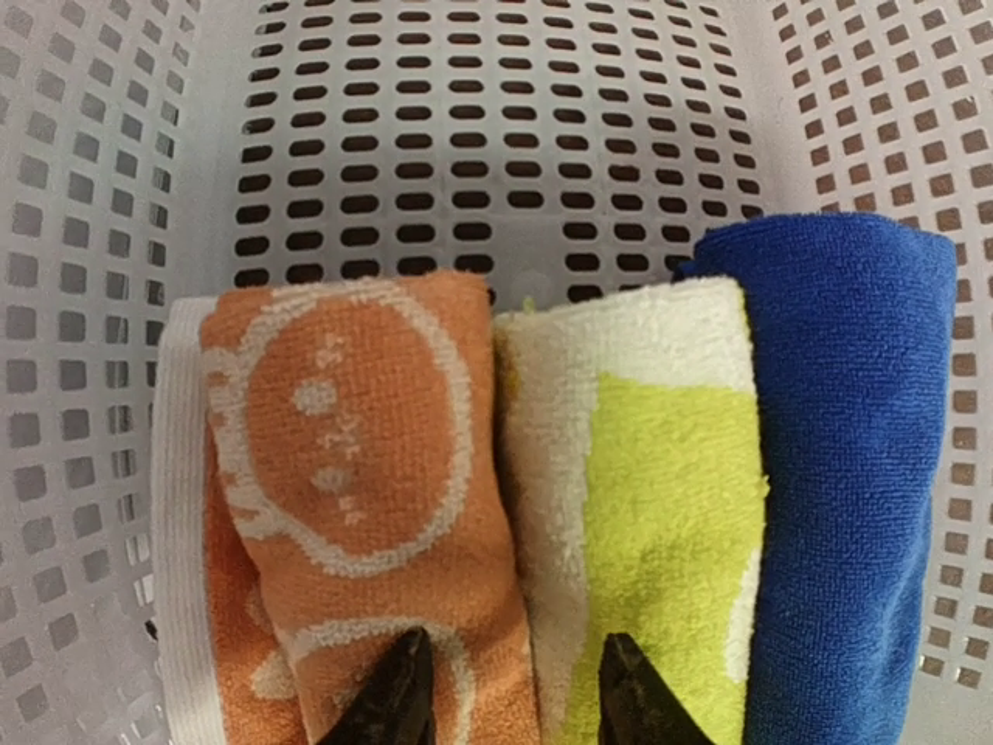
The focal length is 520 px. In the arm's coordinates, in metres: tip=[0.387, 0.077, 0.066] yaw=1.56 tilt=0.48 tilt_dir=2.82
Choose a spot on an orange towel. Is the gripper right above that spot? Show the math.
Orange towel: pixel (349, 391)
Where the gripper would land: (515, 658)
Error right in the picture ≈ -0.029 m
Error up in the picture ≈ 0.053 m
Picture right, in the arm's axes = (cos(yaw), sin(yaw)) = (cos(1.56), sin(1.56)) = (0.011, 1.000)
Picture up, in the arm's axes = (-sin(yaw), cos(yaw)) = (-1.000, 0.011)
Move = error right * picture right + error up * picture up = -0.029 * (0.011, 1.000) + 0.053 * (-1.000, 0.011) = (-0.053, -0.028) m
Goal = tip + move = (0.387, 0.077) + (-0.053, -0.028) = (0.334, 0.049) m
Length of the move = sqrt((-0.053)^2 + (-0.028)^2) = 0.060 m
Lined up (within 0.02 m)? 0.060 >= 0.02, so no
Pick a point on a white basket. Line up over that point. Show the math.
White basket: pixel (197, 146)
Where the gripper would land: (515, 658)
Error right in the picture ≈ -0.089 m
Error up in the picture ≈ 0.125 m
Picture right, in the arm's axes = (cos(yaw), sin(yaw)) = (cos(1.56), sin(1.56)) = (0.011, 1.000)
Picture up, in the arm's axes = (-sin(yaw), cos(yaw)) = (-1.000, 0.011)
Move = error right * picture right + error up * picture up = -0.089 * (0.011, 1.000) + 0.125 * (-1.000, 0.011) = (-0.126, -0.088) m
Goal = tip + move = (0.387, 0.077) + (-0.126, -0.088) = (0.261, -0.011) m
Length of the move = sqrt((-0.126)^2 + (-0.088)^2) = 0.154 m
Lined up before the move (within 0.02 m)? 0.154 >= 0.02, so no
